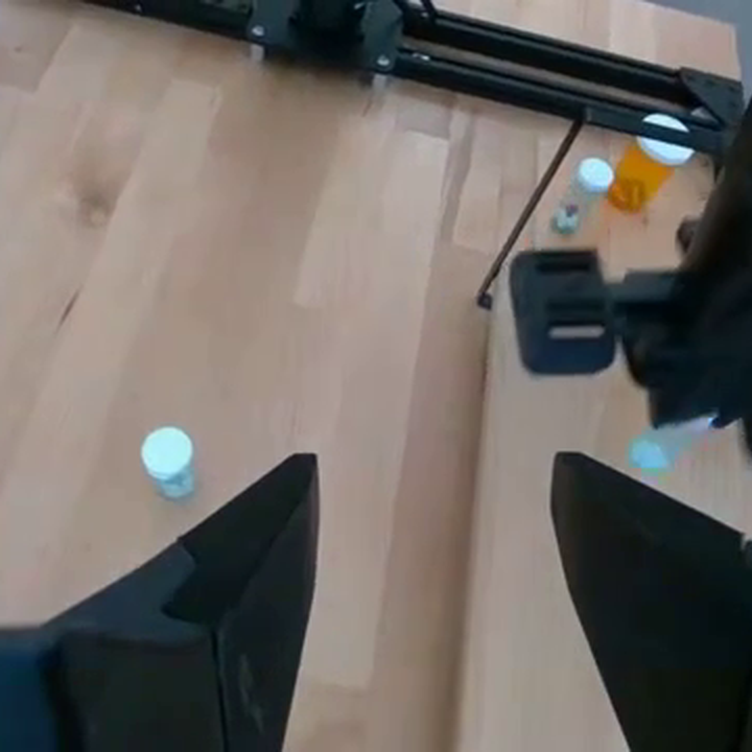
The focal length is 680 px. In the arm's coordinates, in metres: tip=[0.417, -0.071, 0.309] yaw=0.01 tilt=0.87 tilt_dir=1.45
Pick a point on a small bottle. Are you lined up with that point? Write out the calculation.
Small bottle: pixel (594, 176)
Spot straight below the gripper: (305, 661)
Gap right in the image ≈ 0.190 m
Gap up in the image ≈ 0.327 m
Image right, in the arm's axes = (cos(yaw), sin(yaw)) = (cos(0.01), sin(0.01)) = (1.000, 0.010)
Image up, in the arm's axes = (-sin(yaw), cos(yaw)) = (-0.010, 1.000)
Move = gap right × image right + gap up × image up = 0.190 × (1.000, 0.010) + 0.327 × (-0.010, 1.000) = (0.187, 0.329) m
New position = tip + move = (0.417, -0.071) + (0.187, 0.329) = (0.604, 0.258) m
Distance to move = √(0.187² + 0.329²) = 0.378 m
Lined up (within 0.02 m)? 0.378 ≥ 0.02, so no
